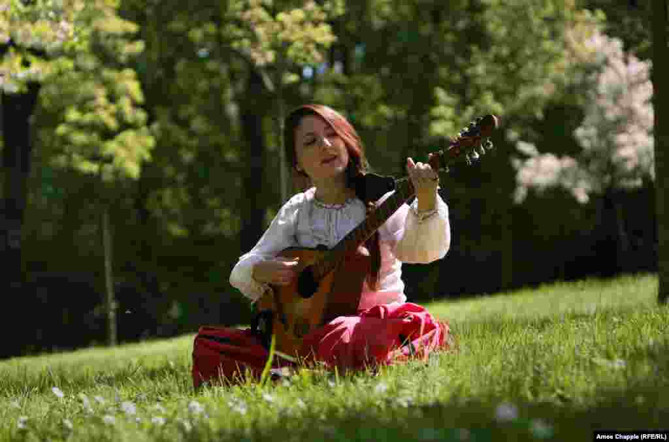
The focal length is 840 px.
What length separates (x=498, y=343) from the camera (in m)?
4.49

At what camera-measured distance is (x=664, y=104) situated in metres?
7.10

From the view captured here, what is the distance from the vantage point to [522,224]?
76.1ft

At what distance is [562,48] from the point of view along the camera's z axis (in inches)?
749

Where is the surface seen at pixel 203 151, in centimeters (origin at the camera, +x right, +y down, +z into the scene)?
(-379, -202, 2427)

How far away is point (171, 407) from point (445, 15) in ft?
61.4

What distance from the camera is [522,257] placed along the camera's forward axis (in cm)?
2233

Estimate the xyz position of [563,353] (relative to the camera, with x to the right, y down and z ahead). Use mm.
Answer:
(1061, 614, 3889)

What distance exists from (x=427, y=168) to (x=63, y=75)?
10193mm

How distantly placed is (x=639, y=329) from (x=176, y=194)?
21110 millimetres

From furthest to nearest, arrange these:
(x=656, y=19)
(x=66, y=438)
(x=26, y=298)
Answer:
(x=26, y=298) → (x=656, y=19) → (x=66, y=438)

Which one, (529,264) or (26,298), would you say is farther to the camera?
(529,264)

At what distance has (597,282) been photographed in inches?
535

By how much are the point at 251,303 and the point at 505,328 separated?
167cm

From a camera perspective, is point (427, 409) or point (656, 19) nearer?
point (427, 409)

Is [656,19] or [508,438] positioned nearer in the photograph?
[508,438]

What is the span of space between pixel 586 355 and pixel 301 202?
211cm

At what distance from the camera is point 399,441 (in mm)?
2502

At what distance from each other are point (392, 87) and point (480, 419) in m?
19.3

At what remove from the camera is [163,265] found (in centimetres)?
2370

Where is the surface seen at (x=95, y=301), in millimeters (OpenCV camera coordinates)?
(-5484, 1860, 19281)

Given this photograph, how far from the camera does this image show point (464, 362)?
3924mm

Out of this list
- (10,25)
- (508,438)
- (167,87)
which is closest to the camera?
(508,438)
